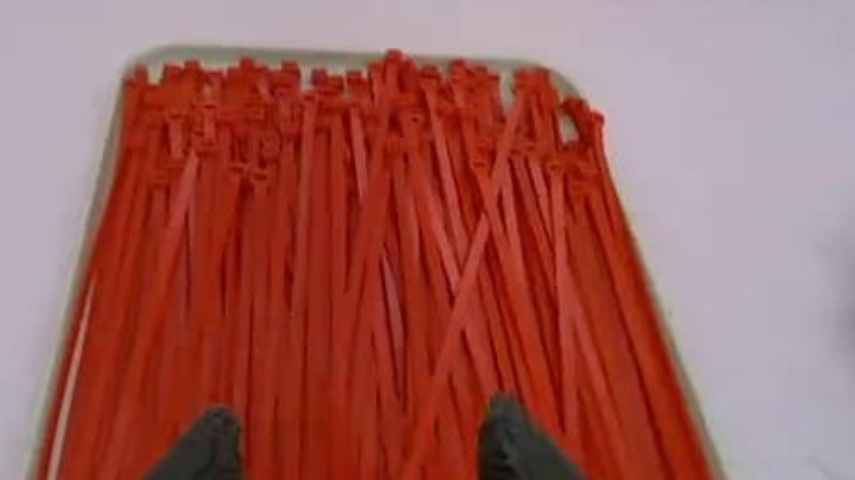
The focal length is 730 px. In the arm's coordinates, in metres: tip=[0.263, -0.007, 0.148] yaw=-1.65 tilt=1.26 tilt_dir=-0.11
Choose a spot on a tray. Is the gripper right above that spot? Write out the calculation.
Tray: pixel (164, 60)
Spot straight below the gripper: below the picture
Error right in the picture: about -0.097 m
Error up in the picture: about 0.300 m
Picture right, in the arm's axes = (cos(yaw), sin(yaw)) = (cos(-1.65), sin(-1.65)) = (-0.079, -0.997)
Picture up, in the arm's axes = (-sin(yaw), cos(yaw)) = (0.997, -0.079)
Move = error right * picture right + error up * picture up = -0.097 * (-0.079, -0.997) + 0.300 * (0.997, -0.079) = (0.307, 0.073) m
Goal = tip + move = (0.263, -0.007) + (0.307, 0.073) = (0.570, 0.066) m
Length of the move = sqrt(0.307^2 + 0.073^2) = 0.316 m
Lined up (within 0.02 m)? 0.316 >= 0.02, so no
